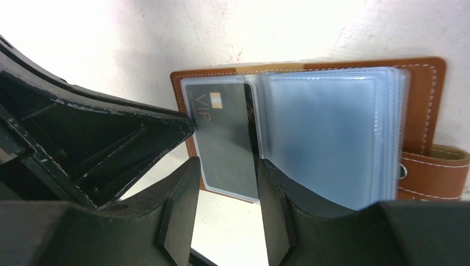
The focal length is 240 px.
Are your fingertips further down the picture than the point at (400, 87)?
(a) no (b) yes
b
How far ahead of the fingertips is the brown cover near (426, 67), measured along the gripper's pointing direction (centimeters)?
0.5 cm.
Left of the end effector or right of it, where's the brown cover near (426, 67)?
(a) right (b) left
a
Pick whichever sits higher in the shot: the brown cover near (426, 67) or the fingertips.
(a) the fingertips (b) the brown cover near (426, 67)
b
